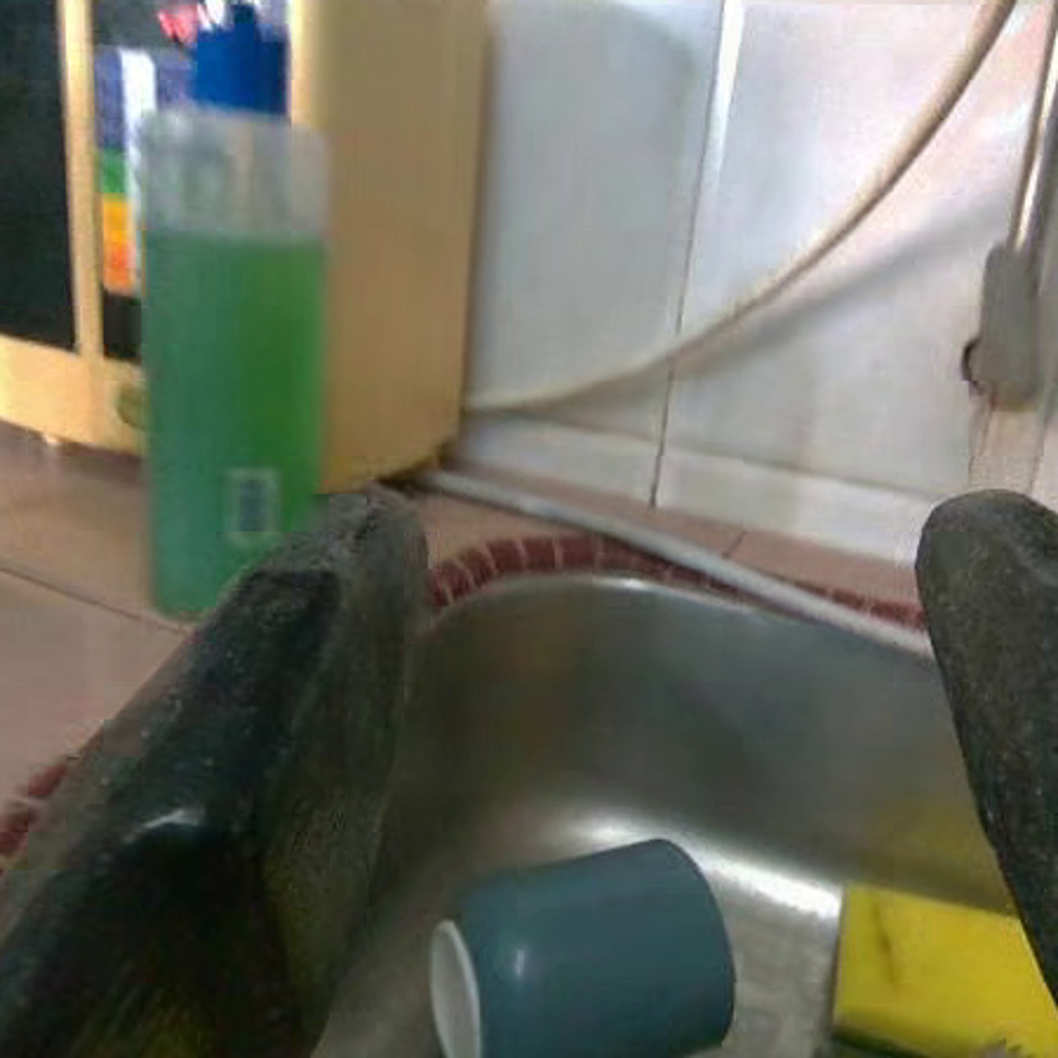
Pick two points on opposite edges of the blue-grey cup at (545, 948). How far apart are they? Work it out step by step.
True span ≈ 10.4 cm
Endpoints: (431, 948), (730, 948)
Span in pixels = 730 − 431 = 299 px
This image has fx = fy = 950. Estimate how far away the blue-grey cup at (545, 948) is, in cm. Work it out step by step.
Depth = focal length × true span / span in pixels = 950 × 10.4 / 299 = 33.0 cm
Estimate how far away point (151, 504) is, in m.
0.33
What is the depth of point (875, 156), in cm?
44.8
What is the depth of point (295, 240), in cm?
30.4
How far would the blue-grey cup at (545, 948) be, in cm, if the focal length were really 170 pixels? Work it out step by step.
Depth = focal length × true span / span in pixels = 170 × 10.4 / 299 = 5.9 cm
